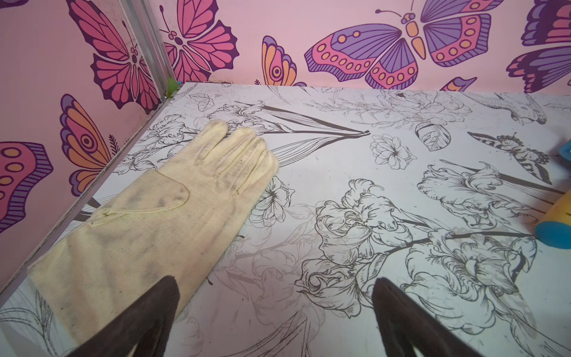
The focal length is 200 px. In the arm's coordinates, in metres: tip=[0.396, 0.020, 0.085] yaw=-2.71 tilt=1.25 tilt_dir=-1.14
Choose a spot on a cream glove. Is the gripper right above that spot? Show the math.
Cream glove: at (148, 216)
Spot straight below the gripper: (277, 323)
Offset right in the picture ≈ -0.129 m
Offset up in the picture ≈ 0.084 m
Picture right, in the arm's axes = (cos(yaw), sin(yaw)) = (cos(-2.71), sin(-2.71)) = (-0.908, -0.418)
Picture up, in the arm's axes = (-sin(yaw), cos(yaw)) = (0.418, -0.908)
Move = offset right × picture right + offset up × picture up = -0.129 × (-0.908, -0.418) + 0.084 × (0.418, -0.908) = (0.152, -0.022) m
Target = tip + move = (0.396, 0.020) + (0.152, -0.022) = (0.548, -0.002) m
Length of the move = √(0.152² + (-0.022)²) = 0.154 m
Lined up (within 0.02 m)? 0.154 ≥ 0.02, so no
